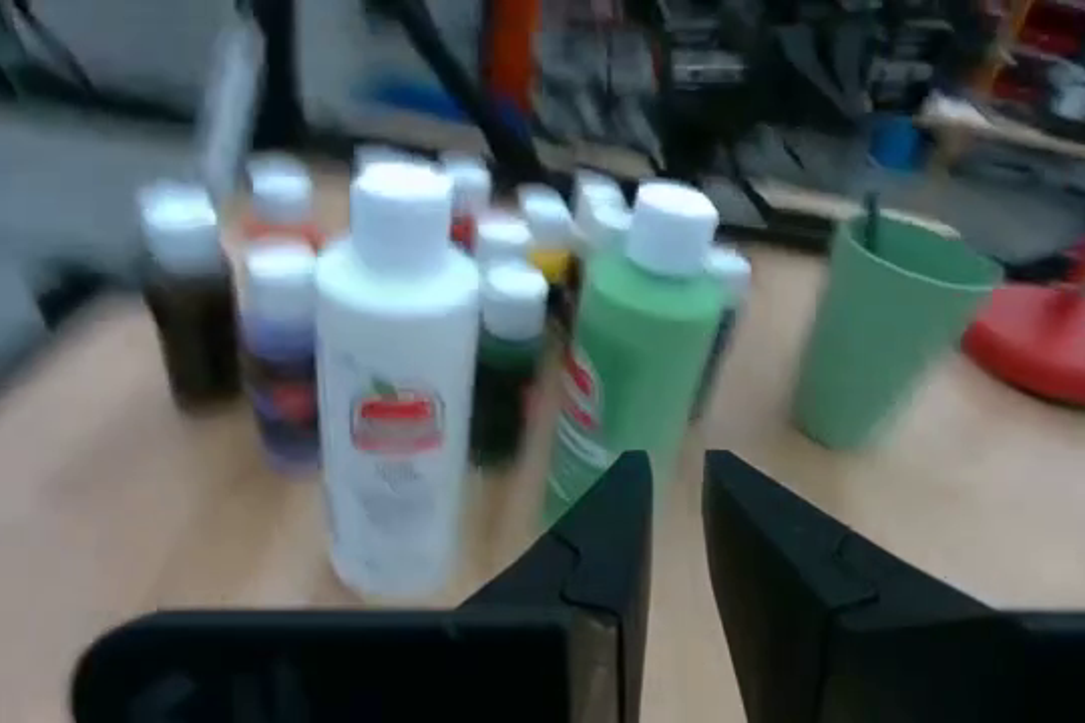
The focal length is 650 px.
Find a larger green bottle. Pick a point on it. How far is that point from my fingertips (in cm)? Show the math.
Where the fingertips would meet: pixel (672, 476), depth ≈ 10.9 cm
Larger green bottle: pixel (649, 312), depth ≈ 20.4 cm
Forward = object depth - fingertip depth = 20.4 - 10.9 = 9.5 cm
Right of the fingertips ≈ 0.2 cm
Down from the fingertips ≈ -3.5 cm
Total distance = √(forward² + right² + down²) = √(9.5² + 0.2² + (-3.5)²) = 10.1 cm
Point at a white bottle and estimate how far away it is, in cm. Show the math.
Location: (394, 274)
Opposite edges: (318, 380), (471, 380)
Apparent size = 471 - 318 = 153 px
Actual size ≈ 4.5 cm
Depth = focal length · actual size / apparent size = 650 · 4.5 / 153 = 19.1 cm
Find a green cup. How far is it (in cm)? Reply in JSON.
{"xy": [903, 298], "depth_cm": 31.4}
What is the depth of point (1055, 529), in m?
0.37
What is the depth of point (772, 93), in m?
0.40
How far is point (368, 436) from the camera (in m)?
0.20
